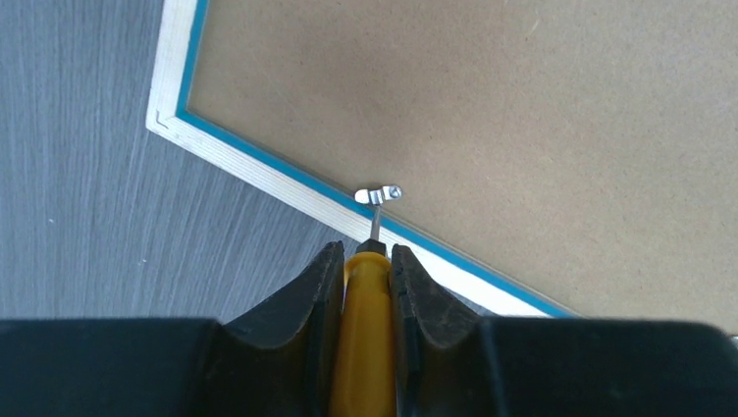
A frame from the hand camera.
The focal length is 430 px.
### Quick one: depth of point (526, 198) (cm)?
Looks like 19.5 centimeters.

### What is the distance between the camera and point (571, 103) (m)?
The depth is 0.169 meters.

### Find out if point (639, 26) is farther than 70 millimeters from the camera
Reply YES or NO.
YES

